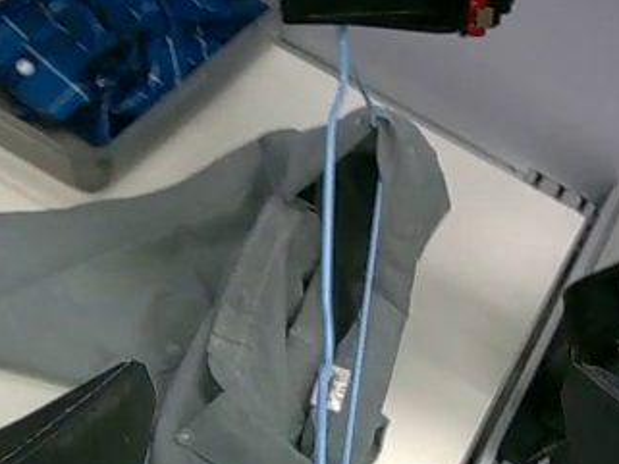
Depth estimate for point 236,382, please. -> 0.534 metres.
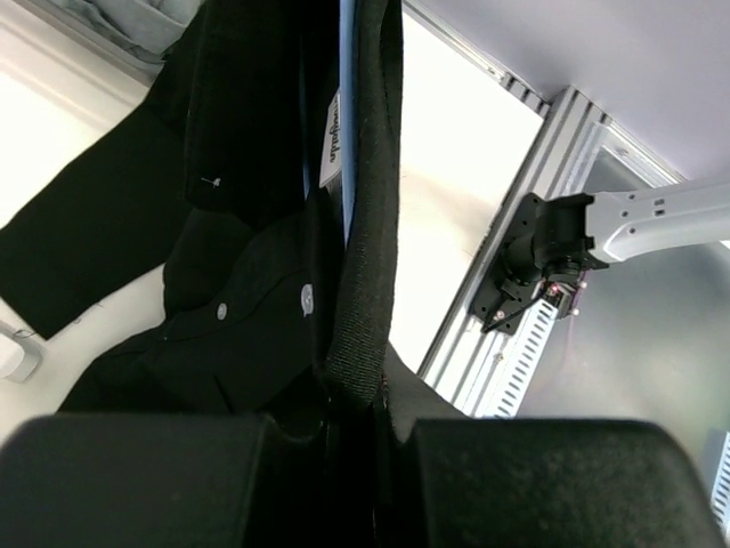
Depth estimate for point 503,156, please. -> 0.627 metres.
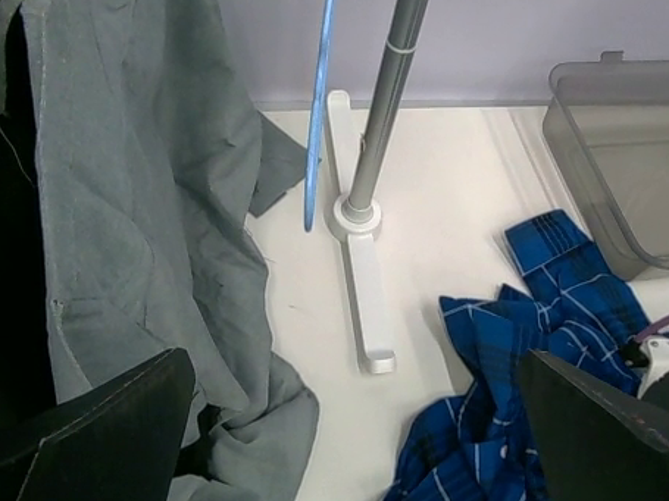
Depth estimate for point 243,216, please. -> 0.537 metres.
